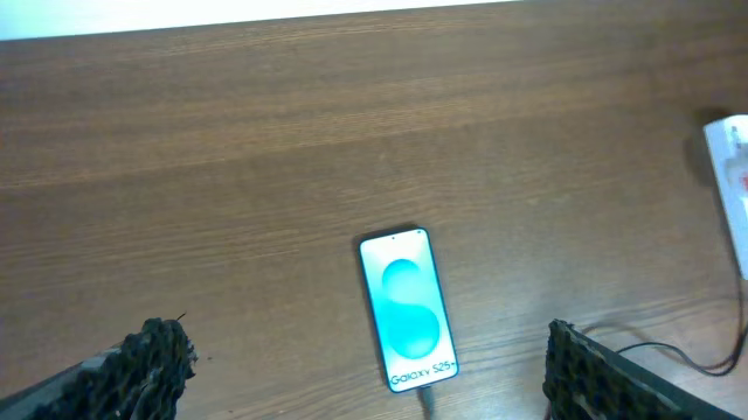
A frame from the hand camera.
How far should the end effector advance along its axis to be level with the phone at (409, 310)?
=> 234 mm.
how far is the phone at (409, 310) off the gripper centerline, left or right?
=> Right 36 mm.
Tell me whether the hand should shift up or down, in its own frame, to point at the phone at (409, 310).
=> Down.
